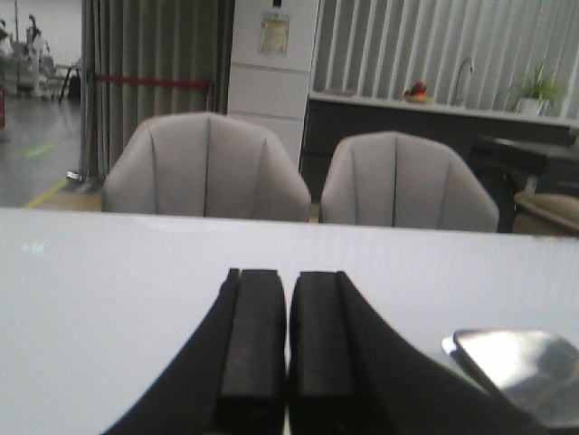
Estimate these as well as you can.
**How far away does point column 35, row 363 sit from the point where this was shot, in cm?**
It's 41.7 cm away.

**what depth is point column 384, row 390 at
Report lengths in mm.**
68 mm from the camera.

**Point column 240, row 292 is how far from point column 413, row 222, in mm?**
They're about 1195 mm apart.

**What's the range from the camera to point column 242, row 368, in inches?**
3.0 in or so.

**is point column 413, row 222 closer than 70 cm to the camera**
no

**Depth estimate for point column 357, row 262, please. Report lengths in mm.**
That's 738 mm.

